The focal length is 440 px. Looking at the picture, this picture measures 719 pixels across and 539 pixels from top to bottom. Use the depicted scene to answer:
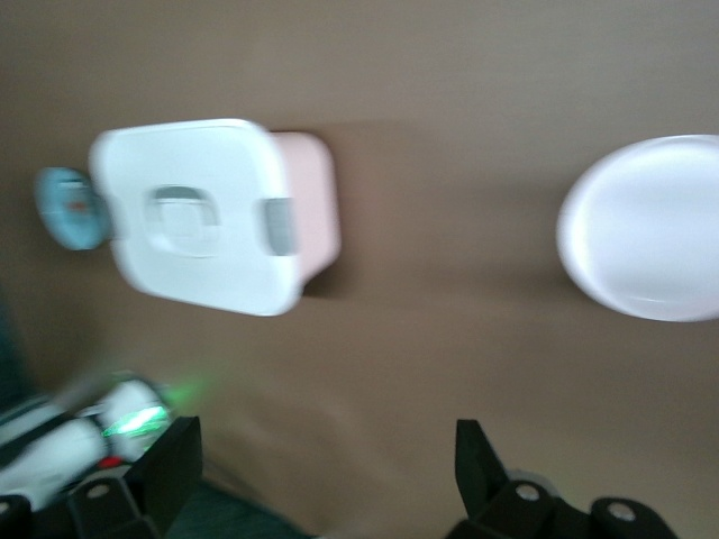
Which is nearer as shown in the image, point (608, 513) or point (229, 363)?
point (608, 513)

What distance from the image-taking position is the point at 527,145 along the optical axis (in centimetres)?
47.3

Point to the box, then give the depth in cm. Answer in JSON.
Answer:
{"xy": [201, 212], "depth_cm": 54.3}

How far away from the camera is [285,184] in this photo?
1.577 ft

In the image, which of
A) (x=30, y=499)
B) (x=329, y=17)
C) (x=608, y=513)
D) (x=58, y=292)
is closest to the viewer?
(x=608, y=513)

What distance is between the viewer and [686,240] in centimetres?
42.7

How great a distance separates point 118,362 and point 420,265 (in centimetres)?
92.7

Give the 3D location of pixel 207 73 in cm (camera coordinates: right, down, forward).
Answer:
(-23.8, -30.5, 66.4)

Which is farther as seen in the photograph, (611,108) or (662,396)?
(662,396)

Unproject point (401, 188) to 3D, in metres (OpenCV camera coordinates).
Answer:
(0.051, -0.108, 0.565)

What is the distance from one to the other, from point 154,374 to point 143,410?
3.42 inches

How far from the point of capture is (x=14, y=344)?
4.782 ft

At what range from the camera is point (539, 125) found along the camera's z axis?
0.461 metres

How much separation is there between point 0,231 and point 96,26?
801mm

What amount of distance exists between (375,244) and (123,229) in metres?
0.376

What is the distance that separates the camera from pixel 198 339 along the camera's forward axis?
0.907 metres

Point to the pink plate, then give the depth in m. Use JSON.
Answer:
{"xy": [646, 231], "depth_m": 0.442}

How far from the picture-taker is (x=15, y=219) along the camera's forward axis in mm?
1155

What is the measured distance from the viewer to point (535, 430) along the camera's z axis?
0.582 metres
